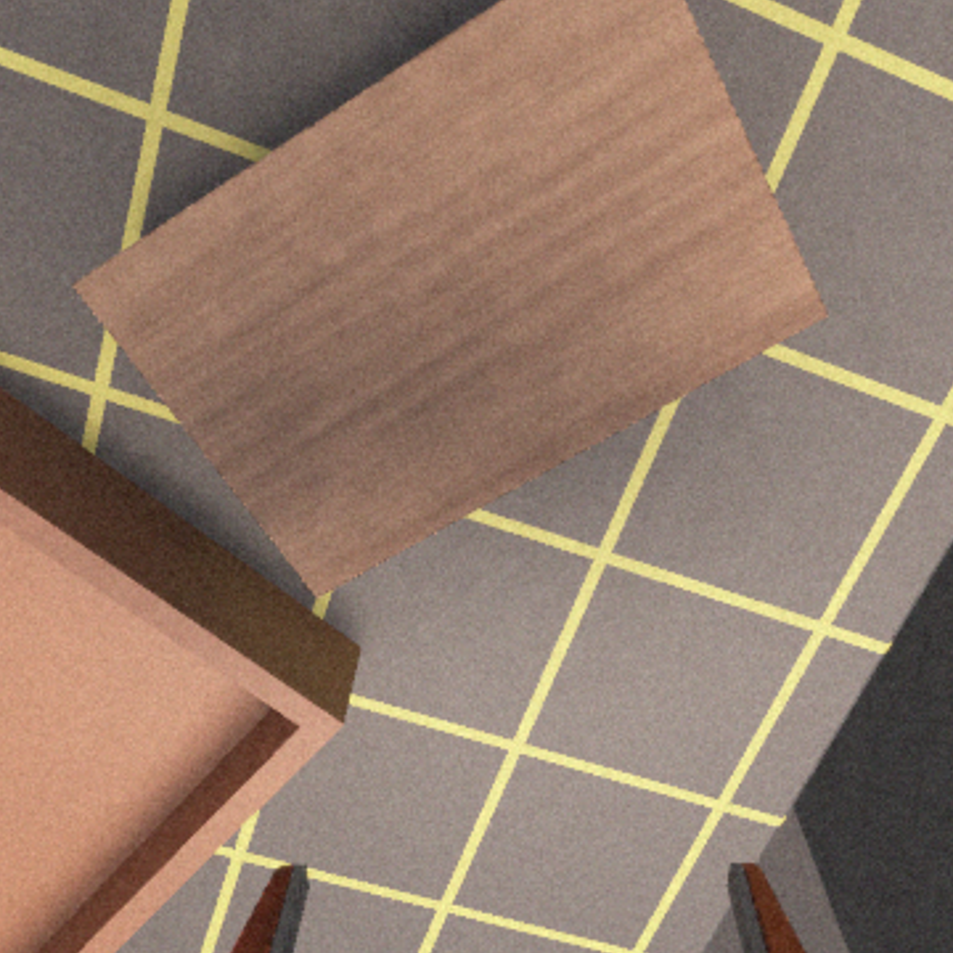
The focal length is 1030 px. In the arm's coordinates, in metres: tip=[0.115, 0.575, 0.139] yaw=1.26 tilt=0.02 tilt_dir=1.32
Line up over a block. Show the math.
Block: pixel (467, 268)
Spot straight below the gripper: (512, 585)
Error right in the image: about -0.006 m
Error up in the image: about 0.072 m
Image right, in the arm's axes = (cos(yaw), sin(yaw)) = (cos(1.26), sin(1.26)) = (0.306, 0.952)
Image up, in the arm's axes = (-sin(yaw), cos(yaw)) = (-0.952, 0.306)
Move = error right * image right + error up * image up = -0.006 * (0.306, 0.952) + 0.072 * (-0.952, 0.306) = (-0.070, 0.016) m
Target = tip + move = (0.115, 0.575) + (-0.070, 0.016) = (0.045, 0.591) m
Distance to move = sqrt((-0.070)^2 + 0.016^2) = 0.072 m
Already lined up (within 0.02 m)? 0.072 >= 0.02, so no
